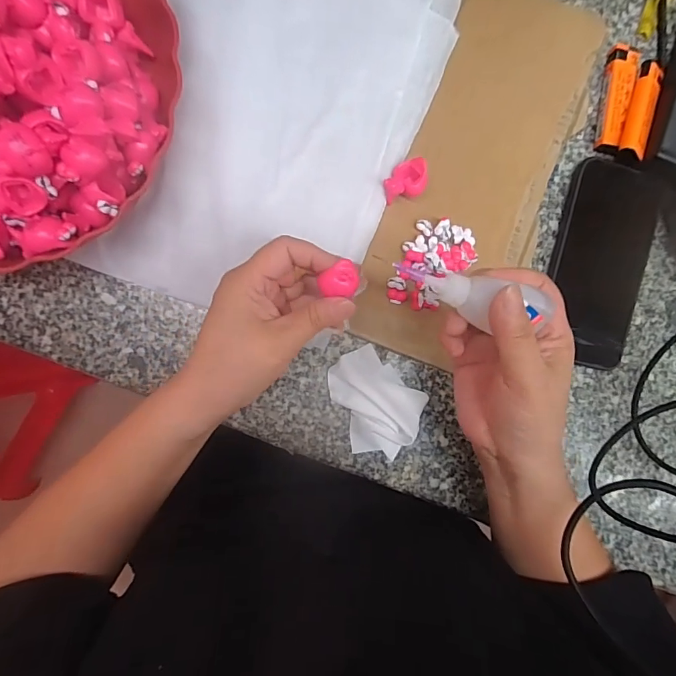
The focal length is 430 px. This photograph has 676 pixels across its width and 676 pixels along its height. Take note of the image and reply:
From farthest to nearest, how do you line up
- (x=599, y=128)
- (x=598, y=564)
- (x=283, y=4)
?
1. (x=599, y=128)
2. (x=283, y=4)
3. (x=598, y=564)

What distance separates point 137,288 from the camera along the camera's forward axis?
12.91 inches

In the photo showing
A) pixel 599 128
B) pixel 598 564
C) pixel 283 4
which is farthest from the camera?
pixel 599 128

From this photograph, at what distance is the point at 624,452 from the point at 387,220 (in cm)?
28.9

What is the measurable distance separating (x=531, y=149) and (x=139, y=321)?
0.334 m

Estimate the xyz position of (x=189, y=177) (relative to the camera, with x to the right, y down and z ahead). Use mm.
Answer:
(-104, -112, 319)

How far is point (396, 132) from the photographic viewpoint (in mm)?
332

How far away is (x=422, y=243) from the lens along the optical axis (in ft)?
1.098

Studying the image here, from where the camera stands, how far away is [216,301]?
0.858 feet

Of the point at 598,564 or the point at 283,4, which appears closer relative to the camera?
the point at 598,564

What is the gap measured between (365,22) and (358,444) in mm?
313

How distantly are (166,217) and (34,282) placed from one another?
0.106 meters

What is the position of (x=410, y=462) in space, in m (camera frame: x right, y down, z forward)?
(0.060, 0.104, 0.348)

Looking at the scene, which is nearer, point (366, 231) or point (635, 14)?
point (366, 231)

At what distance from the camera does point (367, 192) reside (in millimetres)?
330

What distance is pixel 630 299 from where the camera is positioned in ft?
1.166

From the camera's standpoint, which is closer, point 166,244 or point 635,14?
point 166,244

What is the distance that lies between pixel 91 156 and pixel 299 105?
0.478 feet

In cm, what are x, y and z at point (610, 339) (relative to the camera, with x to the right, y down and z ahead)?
(23.3, 0.2, 36.2)

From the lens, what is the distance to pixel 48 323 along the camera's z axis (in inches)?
12.70

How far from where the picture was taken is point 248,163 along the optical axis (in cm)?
32.4

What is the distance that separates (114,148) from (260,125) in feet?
0.332

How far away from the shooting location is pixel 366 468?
34.4 cm
